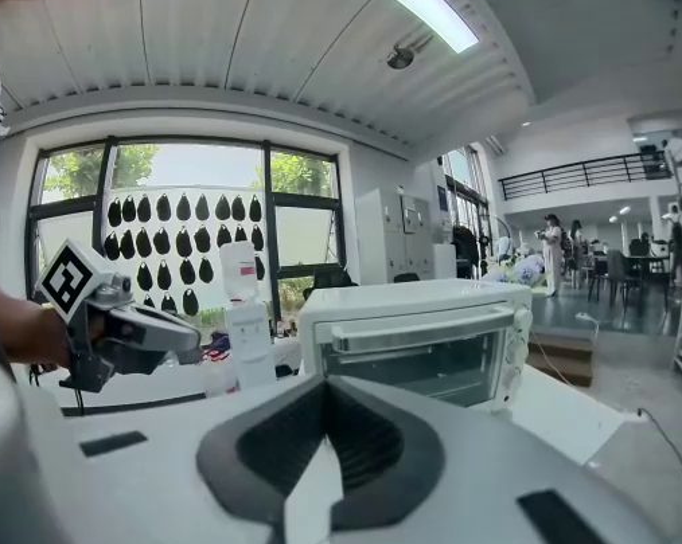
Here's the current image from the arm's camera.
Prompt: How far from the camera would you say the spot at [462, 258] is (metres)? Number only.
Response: 3.392

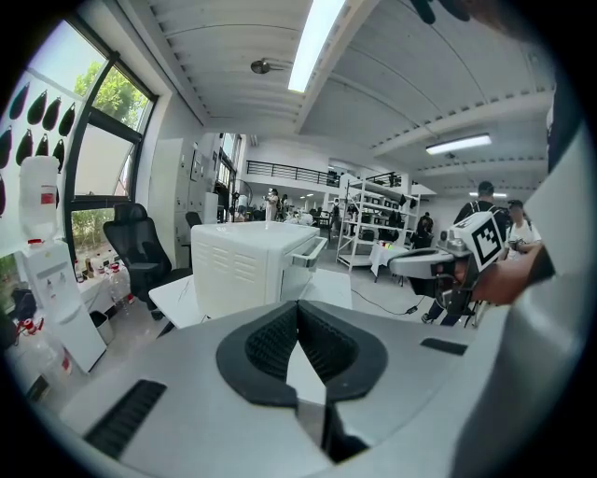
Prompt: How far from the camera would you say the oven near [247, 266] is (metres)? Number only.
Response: 0.250

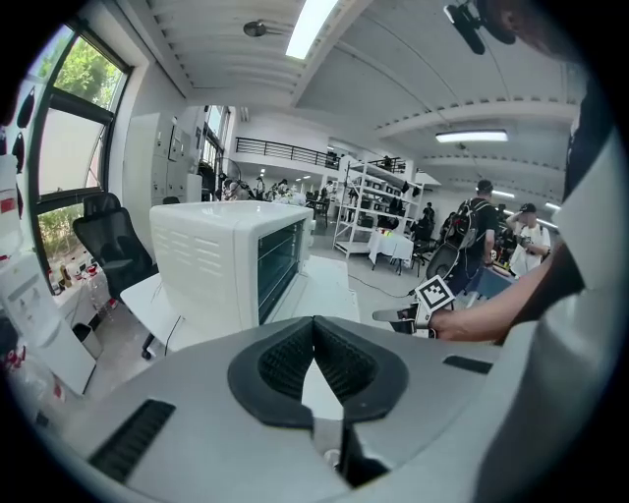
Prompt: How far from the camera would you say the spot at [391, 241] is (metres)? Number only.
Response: 2.360

